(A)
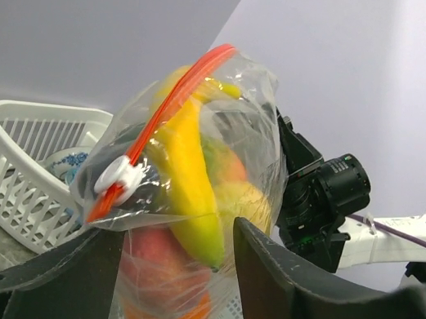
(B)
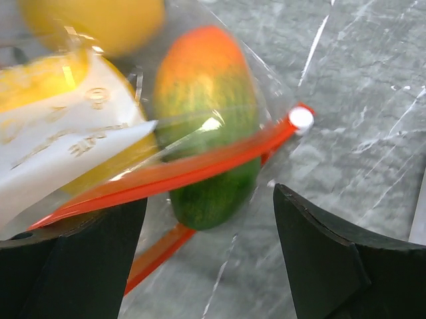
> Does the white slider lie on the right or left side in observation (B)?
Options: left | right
right
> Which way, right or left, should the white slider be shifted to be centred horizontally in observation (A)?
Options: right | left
right
